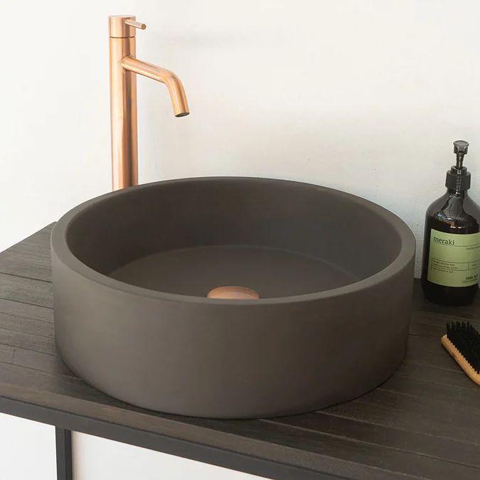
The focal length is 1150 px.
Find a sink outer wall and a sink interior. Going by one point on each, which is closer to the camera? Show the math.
Sink outer wall: pixel (231, 340), depth ≈ 117.2 cm
Sink interior: pixel (235, 238), depth ≈ 155.6 cm
Depths: 117.2 < 155.6
Closer: sink outer wall
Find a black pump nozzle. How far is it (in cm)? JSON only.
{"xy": [459, 169], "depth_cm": 139.6}
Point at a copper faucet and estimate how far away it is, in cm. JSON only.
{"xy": [129, 96], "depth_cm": 149.7}
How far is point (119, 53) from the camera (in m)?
1.463
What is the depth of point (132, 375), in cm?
121.1
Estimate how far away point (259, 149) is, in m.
1.574
